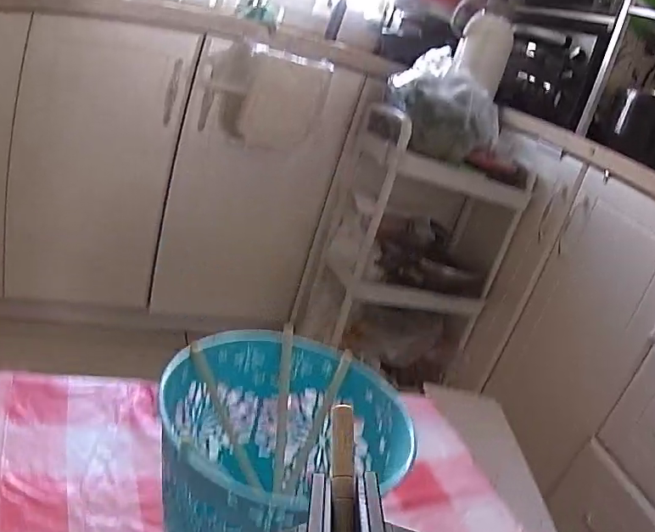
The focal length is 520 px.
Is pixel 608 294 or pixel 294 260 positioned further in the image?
pixel 294 260

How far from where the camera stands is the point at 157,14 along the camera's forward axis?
95.1 cm

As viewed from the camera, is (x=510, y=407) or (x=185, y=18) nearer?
(x=185, y=18)

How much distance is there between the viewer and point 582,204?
3.281 ft

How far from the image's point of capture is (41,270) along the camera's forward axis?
1105 millimetres

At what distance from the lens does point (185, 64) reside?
1.02m

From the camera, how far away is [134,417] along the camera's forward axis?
0.42 metres

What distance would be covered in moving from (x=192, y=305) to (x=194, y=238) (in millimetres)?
183

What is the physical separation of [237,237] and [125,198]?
280mm

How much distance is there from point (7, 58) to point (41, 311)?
2.026 ft

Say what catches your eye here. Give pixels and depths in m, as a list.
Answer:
- white shelf trolley (424,248): 1.199 m
- blue openwork basket (284,460): 0.310 m

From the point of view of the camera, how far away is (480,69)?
127.5cm

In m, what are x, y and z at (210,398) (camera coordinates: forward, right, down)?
(0.282, -0.066, 0.073)

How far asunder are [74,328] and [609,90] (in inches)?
59.26

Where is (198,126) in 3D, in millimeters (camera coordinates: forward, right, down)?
(1077, -272, -307)

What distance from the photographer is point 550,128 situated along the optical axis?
3.649ft

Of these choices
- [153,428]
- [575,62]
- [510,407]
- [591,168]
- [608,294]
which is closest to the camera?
[153,428]

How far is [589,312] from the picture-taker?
947 millimetres
